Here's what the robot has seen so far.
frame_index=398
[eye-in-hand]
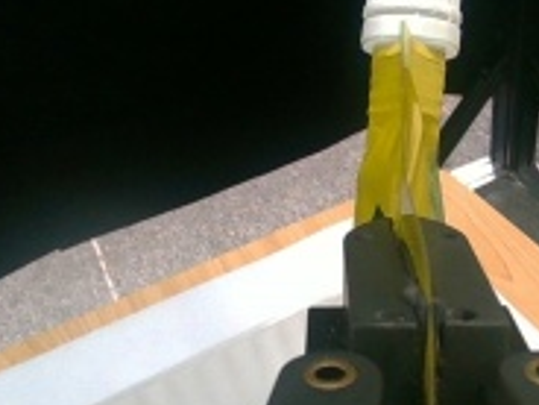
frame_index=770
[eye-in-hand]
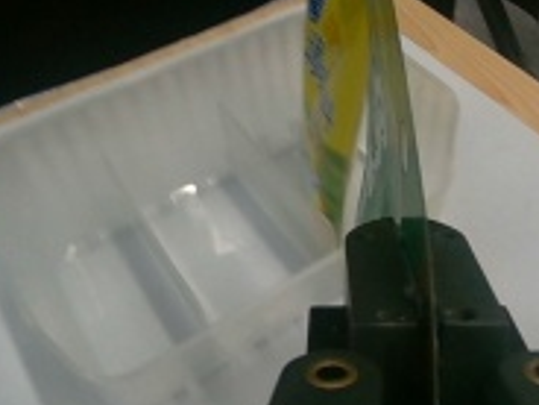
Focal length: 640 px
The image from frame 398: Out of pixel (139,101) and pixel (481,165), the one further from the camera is pixel (481,165).
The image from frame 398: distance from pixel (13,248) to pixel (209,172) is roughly 1.4 feet
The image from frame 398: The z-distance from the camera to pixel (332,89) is 4.7 feet.
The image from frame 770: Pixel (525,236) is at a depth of 1.2 feet.
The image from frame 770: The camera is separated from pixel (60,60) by 4.7 feet.
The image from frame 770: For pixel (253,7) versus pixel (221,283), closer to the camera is pixel (221,283).
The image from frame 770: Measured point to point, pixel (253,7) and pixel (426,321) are 5.2 feet apart.
